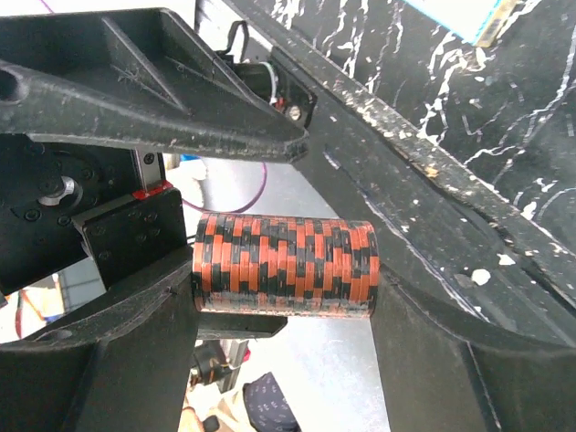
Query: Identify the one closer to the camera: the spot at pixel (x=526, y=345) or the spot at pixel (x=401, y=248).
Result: spot at pixel (x=526, y=345)
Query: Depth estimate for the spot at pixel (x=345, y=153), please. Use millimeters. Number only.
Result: 430
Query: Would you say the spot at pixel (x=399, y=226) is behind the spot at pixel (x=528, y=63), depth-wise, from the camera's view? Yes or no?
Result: Yes
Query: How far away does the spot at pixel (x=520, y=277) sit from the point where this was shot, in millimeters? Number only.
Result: 285
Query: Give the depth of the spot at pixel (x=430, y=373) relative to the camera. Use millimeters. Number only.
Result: 79
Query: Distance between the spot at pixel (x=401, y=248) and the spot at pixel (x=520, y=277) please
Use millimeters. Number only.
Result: 118
